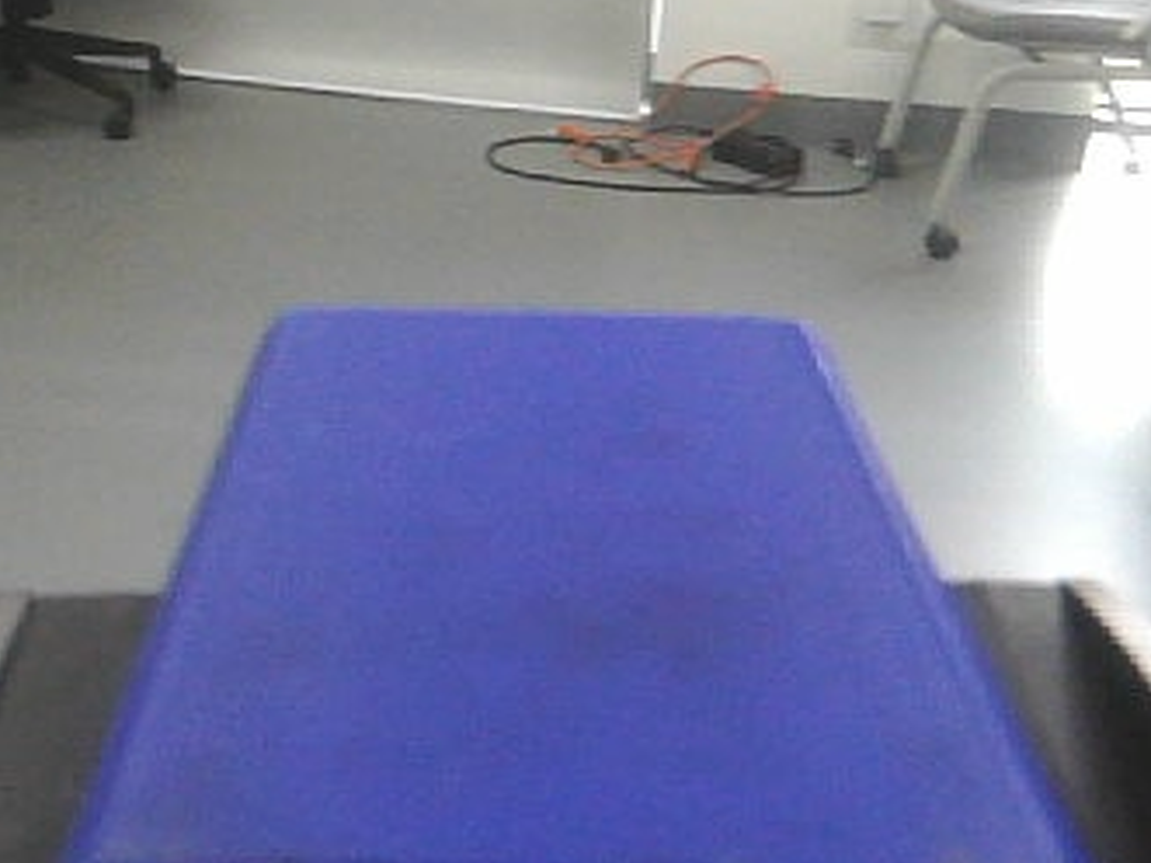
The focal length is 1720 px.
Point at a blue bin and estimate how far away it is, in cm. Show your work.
Pixel: (572, 777)
Opposite edges: (119, 718), (1010, 718)
Size in the image = 1010 − 119 = 891 px
True size ≈ 4.0 cm
Depth = focal length × true size / size in the image = 1720 × 4.0 / 891 = 7.7 cm
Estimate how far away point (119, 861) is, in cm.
6.7
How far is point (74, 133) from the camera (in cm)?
324.8
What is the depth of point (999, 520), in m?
2.080
